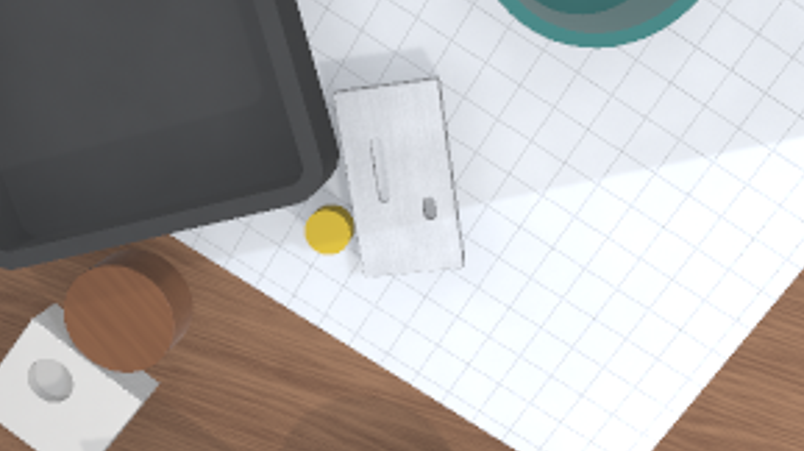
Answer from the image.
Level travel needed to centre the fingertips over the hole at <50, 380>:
0.246m
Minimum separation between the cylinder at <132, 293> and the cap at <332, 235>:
0.072m
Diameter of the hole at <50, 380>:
0.025m
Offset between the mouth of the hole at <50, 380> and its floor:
0.007m
